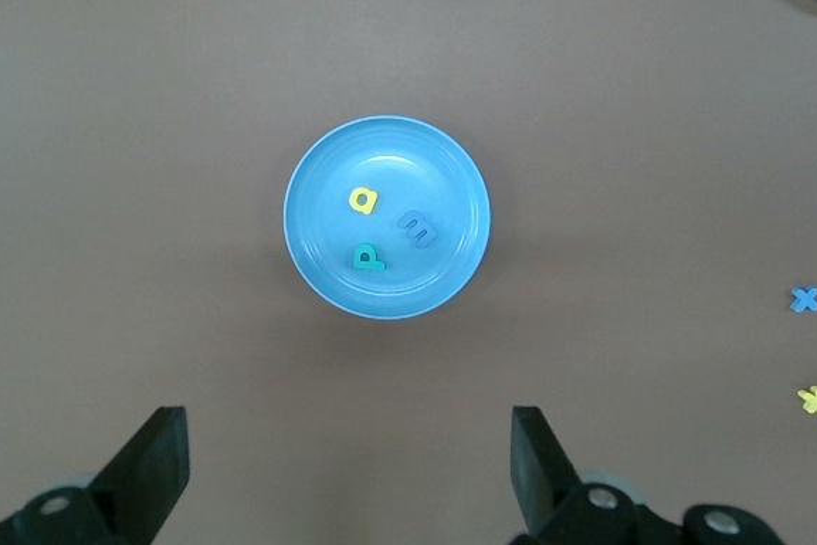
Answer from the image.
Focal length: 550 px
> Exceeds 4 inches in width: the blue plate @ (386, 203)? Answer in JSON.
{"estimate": true}
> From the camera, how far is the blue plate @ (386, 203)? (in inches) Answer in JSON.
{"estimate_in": 21.5}
